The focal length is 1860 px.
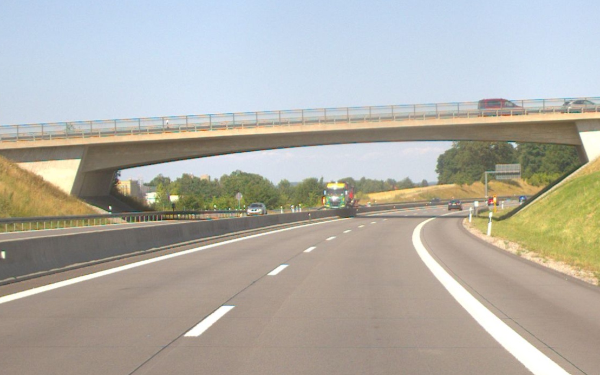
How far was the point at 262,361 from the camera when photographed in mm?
17285

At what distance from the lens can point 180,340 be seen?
65.1 ft

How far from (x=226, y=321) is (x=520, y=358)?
6.13 metres

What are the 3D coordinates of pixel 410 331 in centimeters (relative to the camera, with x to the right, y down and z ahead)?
(125, 163, 2111)

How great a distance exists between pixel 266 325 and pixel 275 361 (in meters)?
4.65

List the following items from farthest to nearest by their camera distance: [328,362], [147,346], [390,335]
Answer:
1. [390,335]
2. [147,346]
3. [328,362]

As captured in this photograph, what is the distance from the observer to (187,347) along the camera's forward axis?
18.9 metres

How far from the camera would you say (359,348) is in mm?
18969

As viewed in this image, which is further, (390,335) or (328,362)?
(390,335)

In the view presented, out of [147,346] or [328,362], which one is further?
[147,346]

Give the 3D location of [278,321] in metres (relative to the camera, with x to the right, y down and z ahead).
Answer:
(-0.27, 1.65, 23.04)

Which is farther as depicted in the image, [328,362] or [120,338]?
[120,338]

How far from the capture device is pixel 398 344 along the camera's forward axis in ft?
62.9

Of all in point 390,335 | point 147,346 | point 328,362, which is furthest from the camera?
point 390,335

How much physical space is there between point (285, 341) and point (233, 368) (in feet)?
10.5

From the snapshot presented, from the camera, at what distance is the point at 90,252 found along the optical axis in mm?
42448

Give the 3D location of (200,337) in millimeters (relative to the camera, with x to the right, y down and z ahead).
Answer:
(-1063, 1597, 19856)

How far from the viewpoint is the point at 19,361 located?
17.2m

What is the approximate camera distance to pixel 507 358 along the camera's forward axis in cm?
1764

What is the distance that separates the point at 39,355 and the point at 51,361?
79cm

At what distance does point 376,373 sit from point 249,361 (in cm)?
164

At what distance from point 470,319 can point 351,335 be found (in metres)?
3.24

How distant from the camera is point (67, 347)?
748 inches
